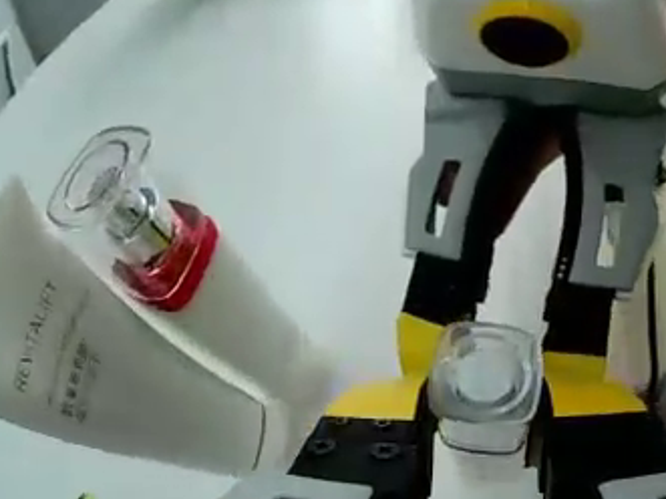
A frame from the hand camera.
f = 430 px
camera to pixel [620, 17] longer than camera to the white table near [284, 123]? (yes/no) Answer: no
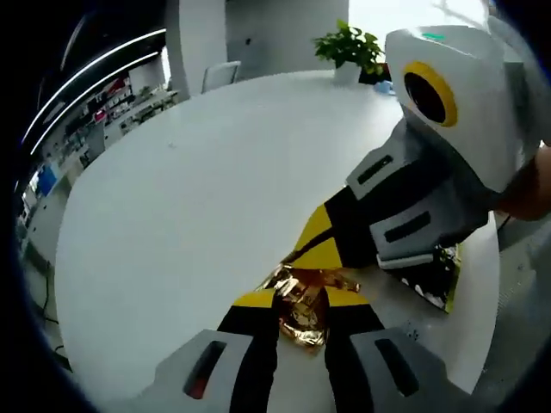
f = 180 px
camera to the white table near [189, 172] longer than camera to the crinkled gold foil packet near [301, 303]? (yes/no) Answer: yes
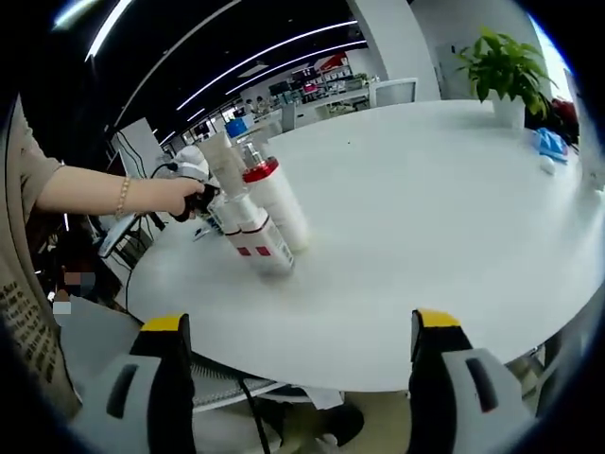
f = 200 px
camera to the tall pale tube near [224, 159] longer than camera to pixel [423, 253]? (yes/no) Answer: yes
